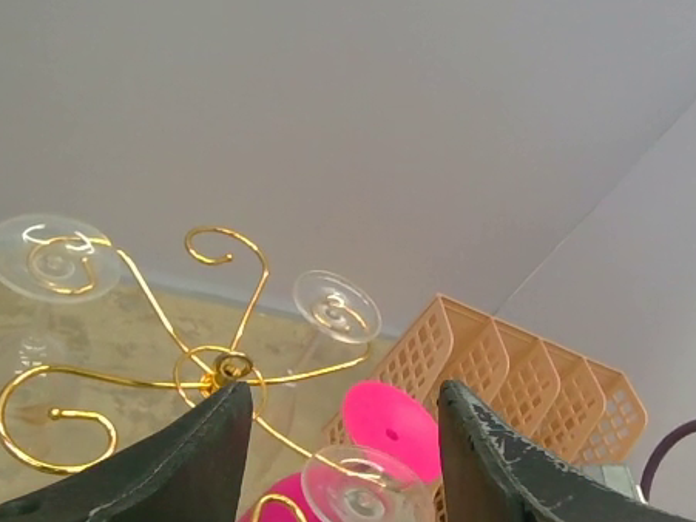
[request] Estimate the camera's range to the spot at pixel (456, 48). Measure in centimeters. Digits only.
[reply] 75.0
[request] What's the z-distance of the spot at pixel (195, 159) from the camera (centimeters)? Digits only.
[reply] 76.7
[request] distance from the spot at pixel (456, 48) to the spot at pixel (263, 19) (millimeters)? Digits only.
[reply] 239
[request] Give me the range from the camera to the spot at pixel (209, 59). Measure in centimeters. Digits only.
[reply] 68.8
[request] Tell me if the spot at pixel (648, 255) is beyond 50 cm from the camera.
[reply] yes
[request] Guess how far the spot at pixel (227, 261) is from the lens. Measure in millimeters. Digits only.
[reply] 815
